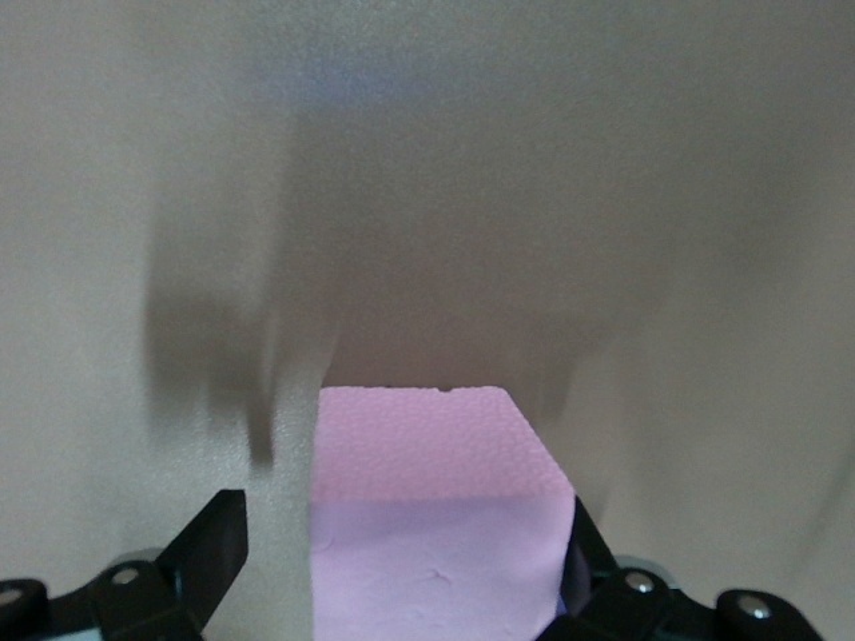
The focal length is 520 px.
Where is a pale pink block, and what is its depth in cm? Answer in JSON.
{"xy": [444, 501], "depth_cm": 11.4}
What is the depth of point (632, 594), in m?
0.101
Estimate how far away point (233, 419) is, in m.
0.162
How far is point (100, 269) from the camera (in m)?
0.144
